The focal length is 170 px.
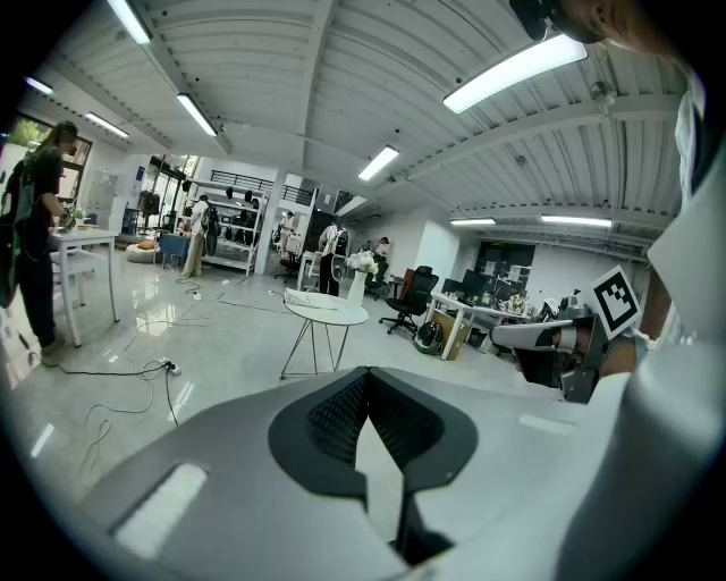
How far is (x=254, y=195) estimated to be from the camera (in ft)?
9.948

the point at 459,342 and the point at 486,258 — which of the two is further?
the point at 486,258

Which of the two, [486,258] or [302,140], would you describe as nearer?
[302,140]

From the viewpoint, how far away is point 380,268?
406.7 centimetres

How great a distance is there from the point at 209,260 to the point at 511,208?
628.3 centimetres

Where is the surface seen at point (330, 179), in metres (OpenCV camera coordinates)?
(-0.914, -2.577, 3.840)

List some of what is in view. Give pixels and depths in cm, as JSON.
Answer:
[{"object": "table", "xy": [342, 317], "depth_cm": 85.8}]

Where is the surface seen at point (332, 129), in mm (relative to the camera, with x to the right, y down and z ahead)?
(-529, -2353, 2083)

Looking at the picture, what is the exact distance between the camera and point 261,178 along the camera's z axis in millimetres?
5516

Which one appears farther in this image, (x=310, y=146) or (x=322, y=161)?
(x=322, y=161)

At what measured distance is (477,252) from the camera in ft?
16.715

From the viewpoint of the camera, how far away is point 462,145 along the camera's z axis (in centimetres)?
173.0

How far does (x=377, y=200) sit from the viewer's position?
481.2 cm

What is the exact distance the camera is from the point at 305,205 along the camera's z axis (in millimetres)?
6328

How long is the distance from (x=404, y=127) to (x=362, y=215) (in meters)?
4.266

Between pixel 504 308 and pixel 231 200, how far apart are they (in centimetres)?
559.6

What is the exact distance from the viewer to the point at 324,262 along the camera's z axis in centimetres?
280.1

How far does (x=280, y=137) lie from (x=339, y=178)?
178.2 cm
